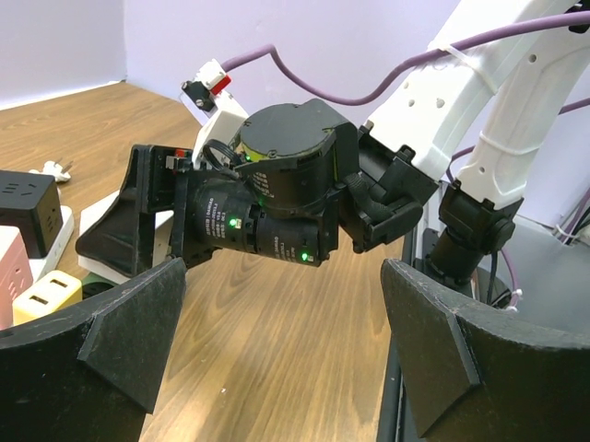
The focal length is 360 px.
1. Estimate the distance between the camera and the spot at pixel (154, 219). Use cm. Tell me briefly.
Somewhere near 27.5 cm.
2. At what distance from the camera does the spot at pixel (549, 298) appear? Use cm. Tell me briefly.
The depth is 53.7 cm.
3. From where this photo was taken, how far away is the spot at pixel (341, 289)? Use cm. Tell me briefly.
It's 44.9 cm away.
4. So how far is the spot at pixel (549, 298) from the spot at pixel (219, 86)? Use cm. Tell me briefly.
It's about 55.4 cm.
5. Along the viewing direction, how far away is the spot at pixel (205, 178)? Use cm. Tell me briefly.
That's 29.4 cm.
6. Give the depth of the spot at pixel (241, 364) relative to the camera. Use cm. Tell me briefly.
Close to 33.5 cm.
